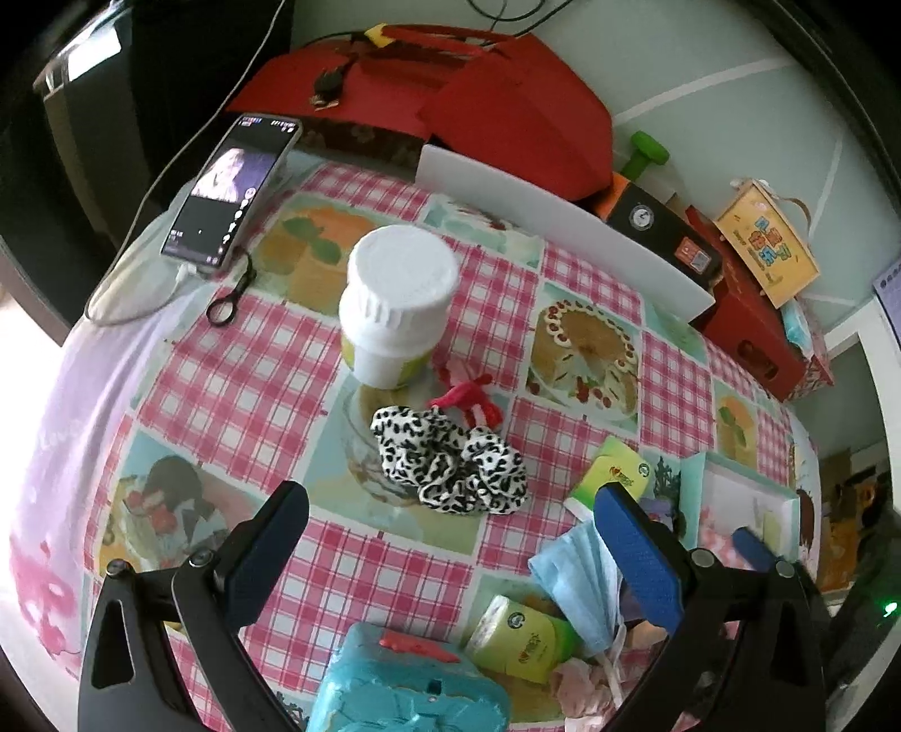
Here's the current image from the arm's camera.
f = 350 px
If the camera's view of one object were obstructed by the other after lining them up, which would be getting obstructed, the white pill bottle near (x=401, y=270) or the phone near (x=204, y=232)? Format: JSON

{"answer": "the phone"}

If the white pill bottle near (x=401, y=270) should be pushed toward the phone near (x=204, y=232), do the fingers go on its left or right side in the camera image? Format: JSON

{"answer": "right"}

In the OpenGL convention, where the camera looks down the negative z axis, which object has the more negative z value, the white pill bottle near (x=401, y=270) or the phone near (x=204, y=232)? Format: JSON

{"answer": "the phone"}

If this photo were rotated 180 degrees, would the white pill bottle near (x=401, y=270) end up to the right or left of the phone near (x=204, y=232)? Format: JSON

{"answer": "left"}

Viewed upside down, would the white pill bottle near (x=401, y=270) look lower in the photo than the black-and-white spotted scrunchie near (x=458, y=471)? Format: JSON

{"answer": "yes"}

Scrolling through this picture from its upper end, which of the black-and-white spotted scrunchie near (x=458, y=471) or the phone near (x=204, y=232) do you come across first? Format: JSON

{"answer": "the phone"}

